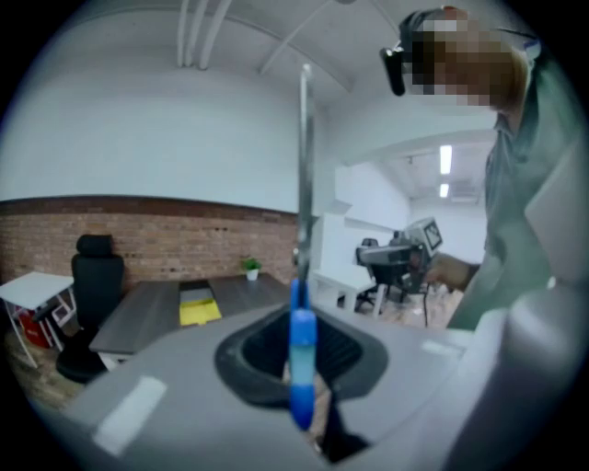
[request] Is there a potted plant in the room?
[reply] Yes, a small one.
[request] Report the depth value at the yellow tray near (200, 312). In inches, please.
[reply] 23.7 inches
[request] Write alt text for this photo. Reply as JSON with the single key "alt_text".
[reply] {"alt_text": "Fisheye view of an office with a blue-handled metal tool upright in the foreground, desks and a black chair by a part-brick wall, and a person in a green top on the right."}
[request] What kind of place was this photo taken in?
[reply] An indoor office or workspace
